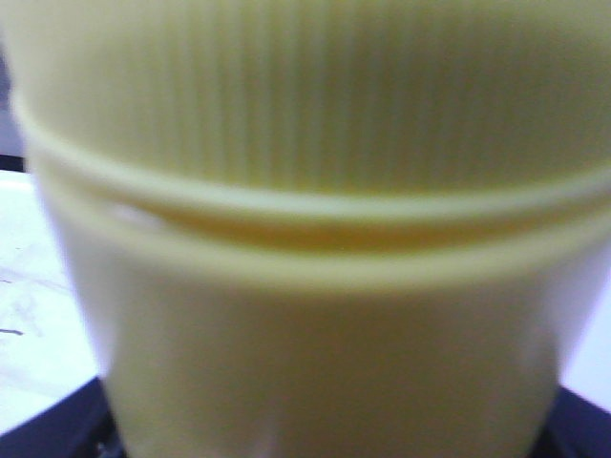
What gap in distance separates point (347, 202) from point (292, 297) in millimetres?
51

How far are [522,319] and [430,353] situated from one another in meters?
0.059

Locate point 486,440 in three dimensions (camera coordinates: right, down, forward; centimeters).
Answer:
(2.5, 3.1, 6.5)

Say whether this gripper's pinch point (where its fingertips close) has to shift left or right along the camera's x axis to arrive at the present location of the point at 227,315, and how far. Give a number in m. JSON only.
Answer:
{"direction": "left", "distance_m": 0.019}

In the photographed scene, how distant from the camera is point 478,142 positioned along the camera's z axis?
14.9cm

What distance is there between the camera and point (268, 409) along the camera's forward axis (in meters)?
0.080

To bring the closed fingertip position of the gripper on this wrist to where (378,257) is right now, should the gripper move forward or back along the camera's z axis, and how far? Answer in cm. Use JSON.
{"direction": "forward", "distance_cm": 2.4}

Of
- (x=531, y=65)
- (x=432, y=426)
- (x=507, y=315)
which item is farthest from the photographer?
(x=531, y=65)

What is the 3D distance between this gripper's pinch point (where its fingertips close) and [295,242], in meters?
0.038

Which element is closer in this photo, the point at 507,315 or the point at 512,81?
the point at 507,315

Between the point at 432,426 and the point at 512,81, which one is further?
the point at 512,81

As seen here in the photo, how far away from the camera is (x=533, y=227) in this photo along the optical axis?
8.54 inches

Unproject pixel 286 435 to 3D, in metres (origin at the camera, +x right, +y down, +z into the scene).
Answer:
(-0.002, 0.030, 0.065)

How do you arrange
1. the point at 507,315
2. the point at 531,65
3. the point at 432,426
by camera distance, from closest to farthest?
the point at 432,426 → the point at 507,315 → the point at 531,65

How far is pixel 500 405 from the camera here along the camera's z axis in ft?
0.219

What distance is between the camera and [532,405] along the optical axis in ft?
0.212

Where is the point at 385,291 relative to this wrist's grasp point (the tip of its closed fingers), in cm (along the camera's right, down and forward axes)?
(1.8, -1.3, 0.5)

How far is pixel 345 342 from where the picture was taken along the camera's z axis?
83mm

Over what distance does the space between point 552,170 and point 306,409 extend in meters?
0.204

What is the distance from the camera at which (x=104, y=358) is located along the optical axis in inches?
3.25

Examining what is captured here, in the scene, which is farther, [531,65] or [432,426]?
[531,65]

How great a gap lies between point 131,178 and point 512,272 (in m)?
0.143

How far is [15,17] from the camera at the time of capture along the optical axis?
0.139 meters

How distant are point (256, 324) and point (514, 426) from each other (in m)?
0.056

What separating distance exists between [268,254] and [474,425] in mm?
87

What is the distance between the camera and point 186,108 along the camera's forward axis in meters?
0.145

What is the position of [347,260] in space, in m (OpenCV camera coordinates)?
(0.013, 0.013, 0.139)
